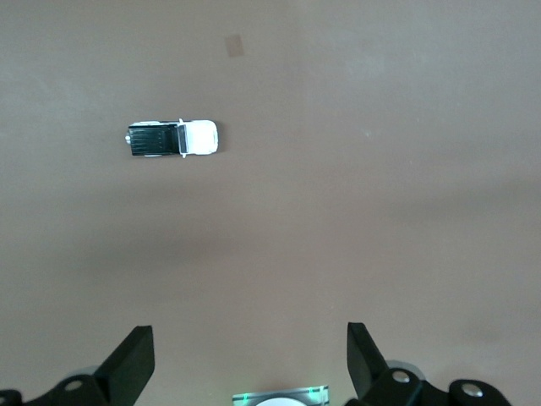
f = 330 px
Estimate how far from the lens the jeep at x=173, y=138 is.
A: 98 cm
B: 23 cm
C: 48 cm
C
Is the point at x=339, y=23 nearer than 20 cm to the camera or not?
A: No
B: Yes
A
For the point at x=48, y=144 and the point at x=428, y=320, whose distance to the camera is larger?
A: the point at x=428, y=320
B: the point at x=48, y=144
A
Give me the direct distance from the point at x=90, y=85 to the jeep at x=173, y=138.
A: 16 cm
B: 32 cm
A
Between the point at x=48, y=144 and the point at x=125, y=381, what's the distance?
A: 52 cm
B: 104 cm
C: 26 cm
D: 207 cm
A
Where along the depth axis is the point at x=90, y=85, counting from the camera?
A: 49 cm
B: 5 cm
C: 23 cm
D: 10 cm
A
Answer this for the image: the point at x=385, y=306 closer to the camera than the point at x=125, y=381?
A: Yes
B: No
B
